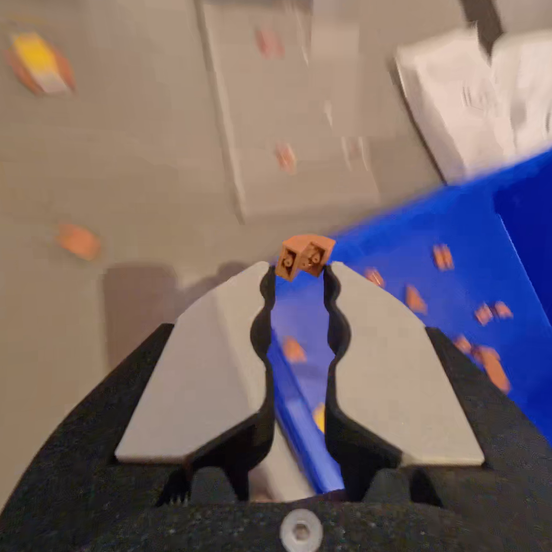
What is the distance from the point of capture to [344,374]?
78 millimetres

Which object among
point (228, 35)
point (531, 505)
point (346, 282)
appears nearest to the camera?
point (531, 505)

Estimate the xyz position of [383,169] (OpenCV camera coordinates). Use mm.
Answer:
(100, -97, 316)

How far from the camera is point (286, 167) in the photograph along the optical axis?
0.972 feet

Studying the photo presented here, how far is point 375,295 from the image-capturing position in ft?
0.345

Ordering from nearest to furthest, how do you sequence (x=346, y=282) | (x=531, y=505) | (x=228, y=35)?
(x=531, y=505) < (x=346, y=282) < (x=228, y=35)

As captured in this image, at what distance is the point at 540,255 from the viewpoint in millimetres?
310

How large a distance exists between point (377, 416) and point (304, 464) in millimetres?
191

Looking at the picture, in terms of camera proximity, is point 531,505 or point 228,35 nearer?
point 531,505

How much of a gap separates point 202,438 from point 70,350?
0.220 meters

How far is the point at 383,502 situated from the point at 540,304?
1.207ft

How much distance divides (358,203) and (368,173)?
3.1 cm

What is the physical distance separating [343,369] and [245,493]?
0.707 feet

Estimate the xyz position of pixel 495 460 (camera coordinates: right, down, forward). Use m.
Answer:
(0.040, 0.034, 0.059)

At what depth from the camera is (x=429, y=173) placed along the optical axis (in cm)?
32.6

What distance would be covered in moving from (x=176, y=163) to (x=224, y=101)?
0.216ft

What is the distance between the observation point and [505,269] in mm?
325

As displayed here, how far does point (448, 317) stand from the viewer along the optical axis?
30.4 centimetres

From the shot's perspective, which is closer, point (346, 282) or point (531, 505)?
point (531, 505)

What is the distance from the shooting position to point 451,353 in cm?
8.3

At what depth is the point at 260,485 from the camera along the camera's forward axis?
25.4 centimetres

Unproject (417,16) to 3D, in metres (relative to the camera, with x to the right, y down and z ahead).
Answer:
(0.144, -0.257, 0.348)
